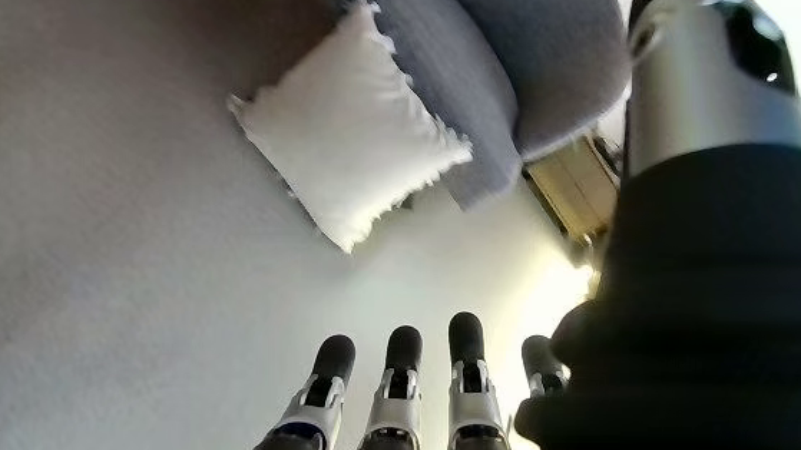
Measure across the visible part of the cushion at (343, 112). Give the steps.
Physical span ≈ 33.7 cm
Edges: (304, 61), (406, 195)
Span in pixels = √((406 − 304)² + (195 − 61)²) = 168 px
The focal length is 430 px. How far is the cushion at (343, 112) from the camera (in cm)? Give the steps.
Distance = focal length × physical span / span in pixels = 430 × 33.7 / 168 = 86.3 cm
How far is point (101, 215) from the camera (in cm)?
65.7
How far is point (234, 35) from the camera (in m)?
1.03
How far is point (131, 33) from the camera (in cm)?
82.0
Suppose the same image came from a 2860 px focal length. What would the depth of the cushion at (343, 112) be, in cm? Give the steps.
Distance = focal length × physical span / span in pixels = 2860 × 33.7 / 168 = 573.7 cm
